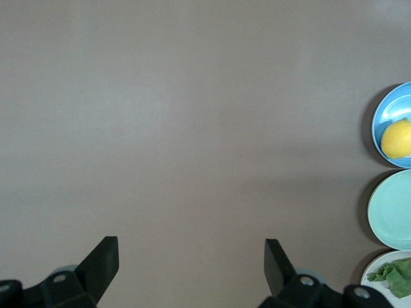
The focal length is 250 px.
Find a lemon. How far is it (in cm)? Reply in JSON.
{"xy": [396, 138], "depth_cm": 52.6}
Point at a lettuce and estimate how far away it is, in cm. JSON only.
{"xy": [395, 276], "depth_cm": 59.5}
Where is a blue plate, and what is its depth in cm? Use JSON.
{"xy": [385, 109], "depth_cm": 56.6}
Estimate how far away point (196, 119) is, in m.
0.586
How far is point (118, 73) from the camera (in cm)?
57.6
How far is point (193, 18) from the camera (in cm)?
55.8
